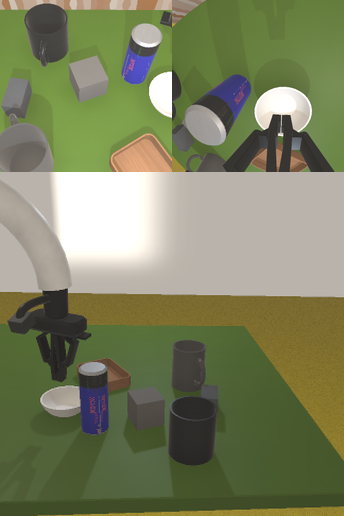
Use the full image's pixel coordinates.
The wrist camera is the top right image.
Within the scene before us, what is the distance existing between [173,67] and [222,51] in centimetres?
14.4

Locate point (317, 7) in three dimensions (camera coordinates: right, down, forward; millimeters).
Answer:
(98, -138, 174)

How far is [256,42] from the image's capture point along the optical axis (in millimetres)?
213

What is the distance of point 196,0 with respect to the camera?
0.55 meters

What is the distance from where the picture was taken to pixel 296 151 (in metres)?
0.28

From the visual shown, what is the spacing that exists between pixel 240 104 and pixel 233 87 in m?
0.03

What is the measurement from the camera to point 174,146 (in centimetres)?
37.4

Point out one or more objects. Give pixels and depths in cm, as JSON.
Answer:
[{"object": "bowl", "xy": [283, 106], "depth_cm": 23.9}, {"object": "tray", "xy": [294, 163], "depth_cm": 29.2}, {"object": "block", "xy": [181, 138], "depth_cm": 28.8}, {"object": "can", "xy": [217, 110], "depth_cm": 12.3}]

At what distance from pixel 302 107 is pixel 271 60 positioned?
4.09 inches

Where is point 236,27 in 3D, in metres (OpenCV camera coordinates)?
(-0.043, -0.104, 0.211)

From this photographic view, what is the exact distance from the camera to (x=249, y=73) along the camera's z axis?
0.23 metres

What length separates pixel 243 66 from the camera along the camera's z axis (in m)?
0.23

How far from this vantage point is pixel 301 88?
0.23 metres

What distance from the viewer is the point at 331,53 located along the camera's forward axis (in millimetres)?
195
